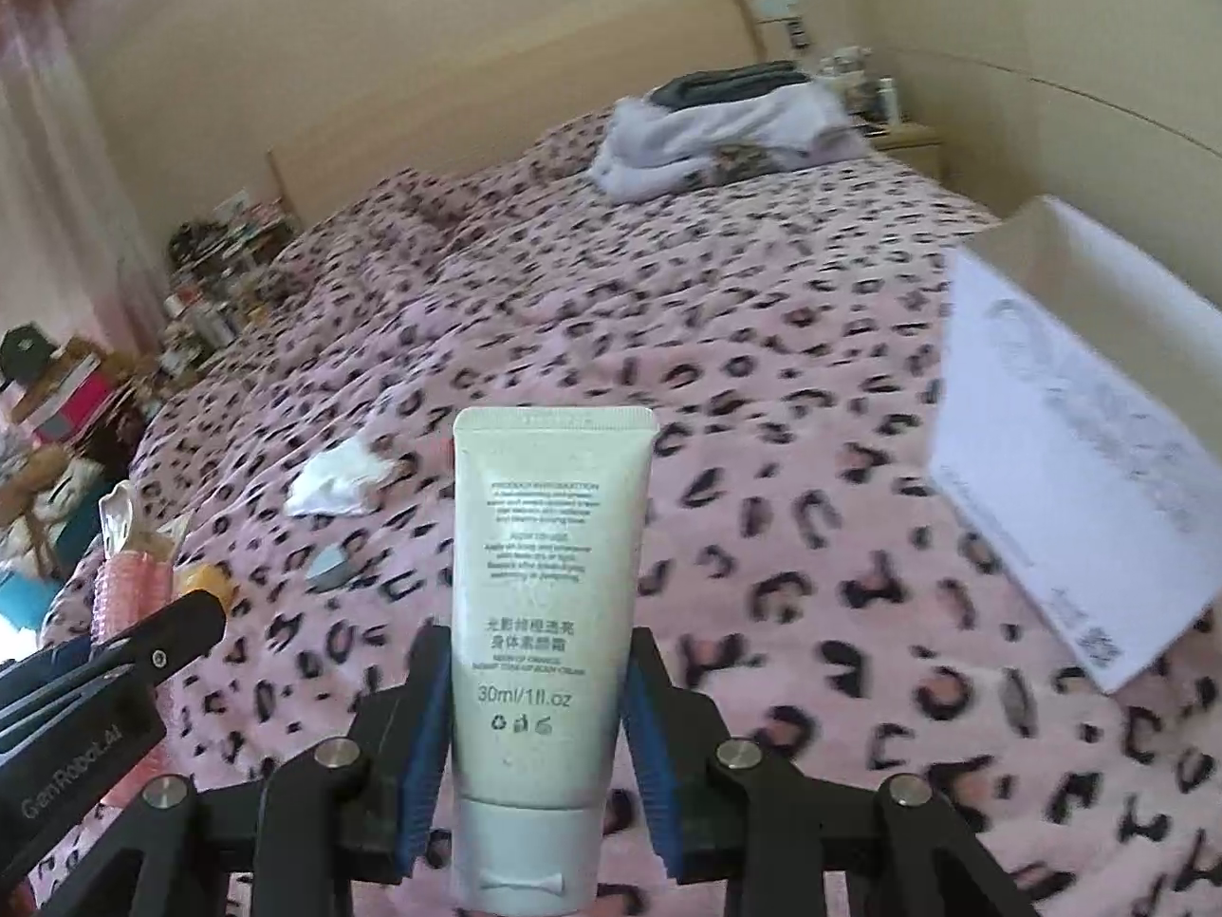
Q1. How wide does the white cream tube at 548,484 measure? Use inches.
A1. 1.3

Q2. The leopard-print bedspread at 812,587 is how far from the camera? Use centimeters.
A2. 31.5

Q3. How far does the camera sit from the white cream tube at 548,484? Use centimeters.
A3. 11.2

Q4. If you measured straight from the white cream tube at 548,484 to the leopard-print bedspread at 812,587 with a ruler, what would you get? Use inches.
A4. 10.5

